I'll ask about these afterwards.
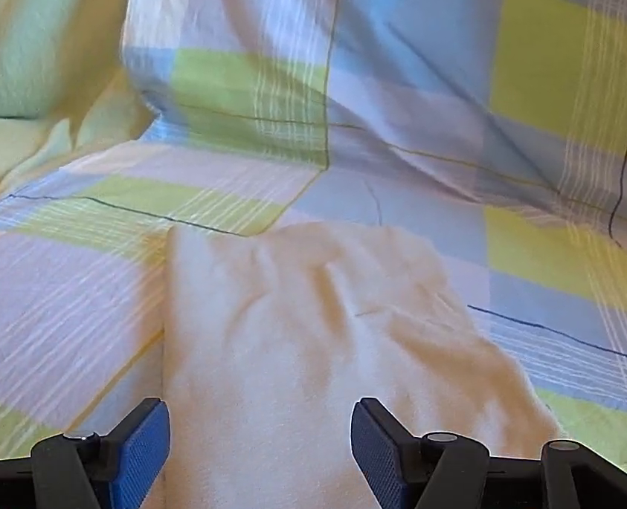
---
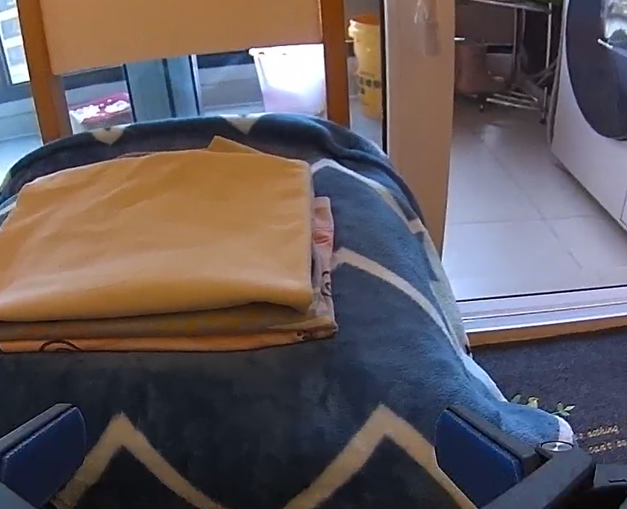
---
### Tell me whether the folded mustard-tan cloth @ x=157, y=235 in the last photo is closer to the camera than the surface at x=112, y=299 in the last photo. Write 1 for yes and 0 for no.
0

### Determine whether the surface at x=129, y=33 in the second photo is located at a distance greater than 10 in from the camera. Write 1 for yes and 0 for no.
1

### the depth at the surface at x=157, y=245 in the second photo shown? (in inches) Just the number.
13.2

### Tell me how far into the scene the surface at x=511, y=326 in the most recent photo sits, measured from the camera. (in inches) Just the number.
40.0

